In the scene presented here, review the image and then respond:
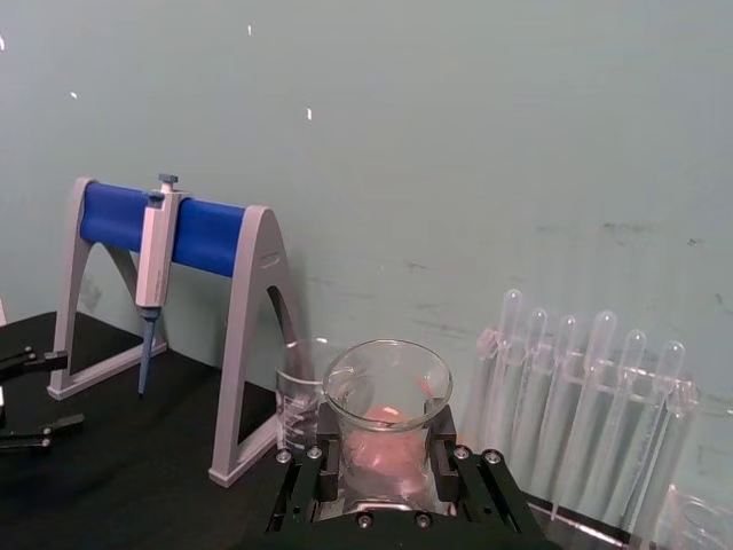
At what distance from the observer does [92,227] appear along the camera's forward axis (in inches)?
21.05

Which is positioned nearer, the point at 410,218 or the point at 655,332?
the point at 655,332

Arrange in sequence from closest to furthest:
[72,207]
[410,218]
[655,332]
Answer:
[655,332]
[410,218]
[72,207]

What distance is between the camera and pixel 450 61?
1.258 ft

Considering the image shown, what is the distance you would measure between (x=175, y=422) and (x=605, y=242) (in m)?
0.499

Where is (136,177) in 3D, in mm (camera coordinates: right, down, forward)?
(-320, -138, 632)

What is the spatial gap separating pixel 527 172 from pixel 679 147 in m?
0.106

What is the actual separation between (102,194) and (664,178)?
0.564m

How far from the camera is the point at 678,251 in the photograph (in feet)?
1.113

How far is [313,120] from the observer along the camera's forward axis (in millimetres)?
467

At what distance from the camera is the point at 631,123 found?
1.089 ft

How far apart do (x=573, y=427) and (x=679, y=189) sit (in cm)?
22.5

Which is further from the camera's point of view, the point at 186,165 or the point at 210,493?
the point at 186,165

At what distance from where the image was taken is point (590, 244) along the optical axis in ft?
1.209

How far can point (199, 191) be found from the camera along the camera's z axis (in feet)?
1.899

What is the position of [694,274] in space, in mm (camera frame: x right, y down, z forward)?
(251, -1, 339)

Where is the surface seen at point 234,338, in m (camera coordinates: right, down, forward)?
(-0.124, 0.061, 0.431)

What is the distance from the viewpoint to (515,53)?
1.171 feet

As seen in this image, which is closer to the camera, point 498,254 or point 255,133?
point 498,254

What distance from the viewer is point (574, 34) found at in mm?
335

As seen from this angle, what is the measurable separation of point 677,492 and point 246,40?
0.598 metres

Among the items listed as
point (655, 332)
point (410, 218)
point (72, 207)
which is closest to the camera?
point (655, 332)

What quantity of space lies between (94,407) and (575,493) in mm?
553
